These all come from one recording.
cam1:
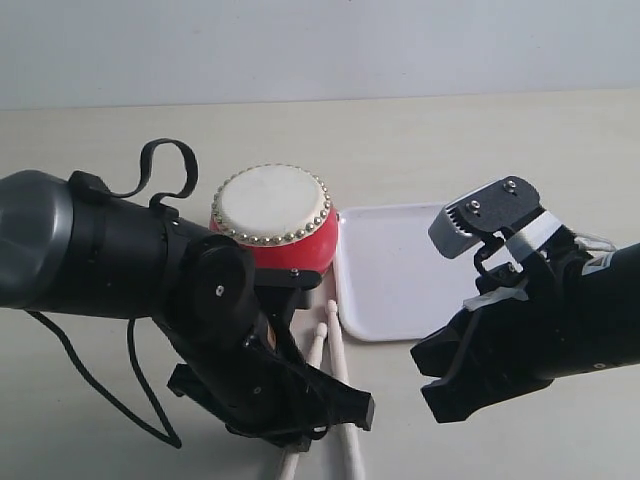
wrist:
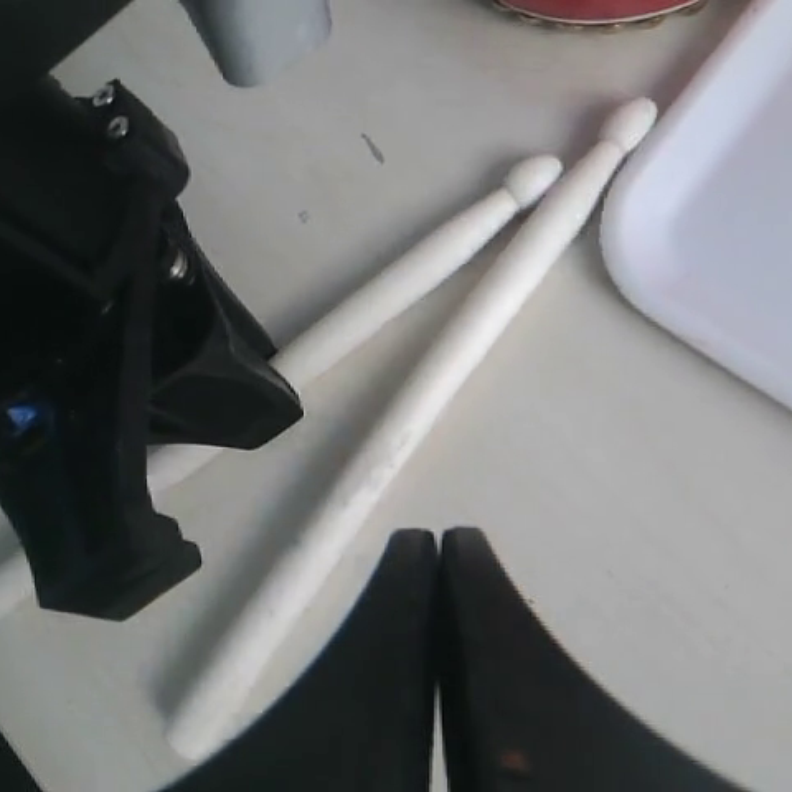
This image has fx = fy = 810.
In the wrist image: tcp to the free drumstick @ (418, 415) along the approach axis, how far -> Approximately 12.4 cm.
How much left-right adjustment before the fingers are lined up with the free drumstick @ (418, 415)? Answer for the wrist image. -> Left by 0.4 cm.
